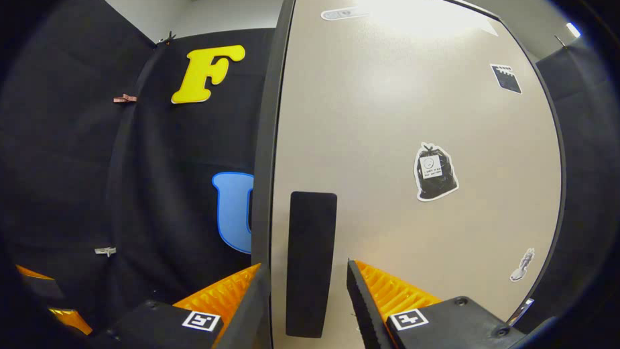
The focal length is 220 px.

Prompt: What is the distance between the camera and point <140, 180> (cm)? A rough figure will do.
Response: 62

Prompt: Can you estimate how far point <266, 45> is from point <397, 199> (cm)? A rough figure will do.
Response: 83

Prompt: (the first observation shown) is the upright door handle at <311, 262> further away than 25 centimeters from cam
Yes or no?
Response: no

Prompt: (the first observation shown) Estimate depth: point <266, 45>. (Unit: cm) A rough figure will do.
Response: 69

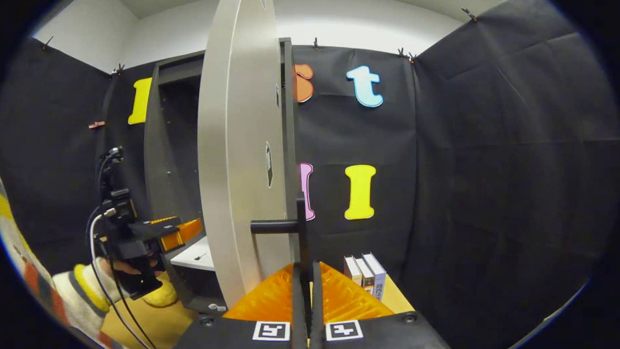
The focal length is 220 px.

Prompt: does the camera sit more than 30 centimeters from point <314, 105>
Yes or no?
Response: yes

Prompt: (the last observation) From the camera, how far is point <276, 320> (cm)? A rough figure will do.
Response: 7

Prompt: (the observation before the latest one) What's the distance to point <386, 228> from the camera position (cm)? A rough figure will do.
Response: 16

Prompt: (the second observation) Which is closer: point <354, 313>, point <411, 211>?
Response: point <354, 313>

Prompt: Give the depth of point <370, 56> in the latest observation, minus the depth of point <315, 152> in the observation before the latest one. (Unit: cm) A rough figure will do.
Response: 41

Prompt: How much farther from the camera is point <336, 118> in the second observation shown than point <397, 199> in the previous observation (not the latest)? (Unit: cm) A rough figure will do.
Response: 43

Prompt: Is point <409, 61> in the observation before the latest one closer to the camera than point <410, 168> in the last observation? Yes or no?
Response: yes

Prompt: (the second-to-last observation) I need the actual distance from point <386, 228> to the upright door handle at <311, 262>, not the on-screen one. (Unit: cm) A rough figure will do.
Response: 6

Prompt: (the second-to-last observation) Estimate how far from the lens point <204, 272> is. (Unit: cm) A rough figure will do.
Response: 64

